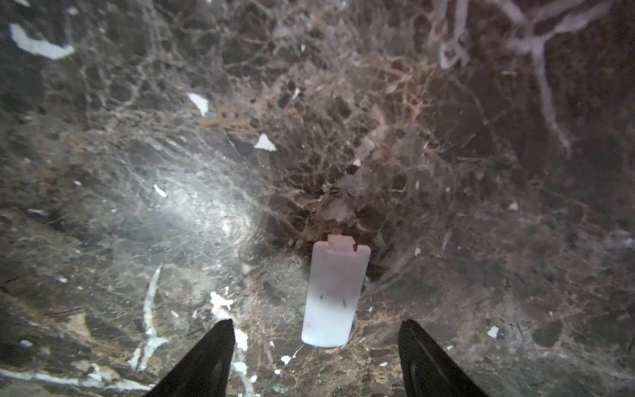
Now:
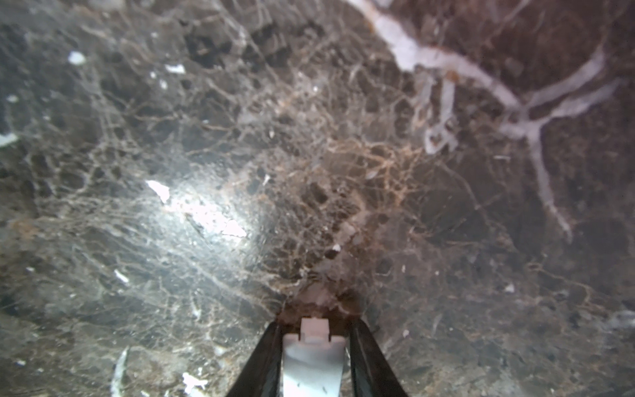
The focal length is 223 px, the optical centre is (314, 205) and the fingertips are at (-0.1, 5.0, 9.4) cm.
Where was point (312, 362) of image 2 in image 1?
[337, 272]
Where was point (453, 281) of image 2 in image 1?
[462, 198]
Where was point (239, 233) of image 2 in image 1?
[270, 147]
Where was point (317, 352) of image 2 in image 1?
[343, 261]
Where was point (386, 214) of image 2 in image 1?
[403, 129]
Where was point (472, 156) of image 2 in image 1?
[482, 71]
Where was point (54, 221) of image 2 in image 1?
[102, 134]
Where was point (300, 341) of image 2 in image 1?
[328, 249]
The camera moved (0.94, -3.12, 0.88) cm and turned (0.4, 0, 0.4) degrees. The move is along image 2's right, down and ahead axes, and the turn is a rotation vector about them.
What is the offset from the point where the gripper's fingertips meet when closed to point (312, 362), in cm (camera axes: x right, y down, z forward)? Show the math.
Same point in image 1: (337, 272)
Lens distortion: small
Without the rotation = (337, 272) rotated by (-0.4, 0, -0.4) degrees = (338, 274)
Disparity in y = 274 − 362 = -88 px
Pixels from centre = 274 − 205 = 69 px
Depth = (focal length × move down − pixels from centre × move ahead) ÷ disparity = (223 × (-3.12) − 69 × 0.88) ÷ (-88) = (-695.76 − 60.72) ÷ (-88) = -756.48 ÷ (-88) = 8.6 cm
Right of the camera ≈ -0.1 cm
Down from the camera ≈ 5.7 cm
Offset = (right, down, depth) − fingertips = (-0.1, 5.7, 8.6) − (-0.1, 5.0, 9.4) = (0.0, 0.7, -0.8) cm
Between the fingers? yes
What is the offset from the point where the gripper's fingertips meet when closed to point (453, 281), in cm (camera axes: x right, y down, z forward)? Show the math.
Same point in image 1: (462, 198)
Lens distortion: small
Without the rotation = (462, 198) rotated by (-0.4, 0, -0.4) degrees = (462, 199)
Disparity in y = 199 − 281 = -82 px
Pixels from centre = 199 − 205 = -6 px
Depth = (focal length × move down − pixels from centre × move ahead) ÷ disparity = (223 × (-3.12) − (-6) × 0.88) ÷ (-82) = (-695.76 − (-5.28)) ÷ (-82) = -690.48 ÷ (-82) = 8.4 cm
Right of the camera ≈ 5.3 cm
Down from the camera ≈ 2.7 cm
Offset = (right, down, depth) − fingertips = (5.3, 2.7, 8.4) − (-0.1, 5.0, 9.4) = (5.4, -2.3, -1.0) cm
Between the fingers? no
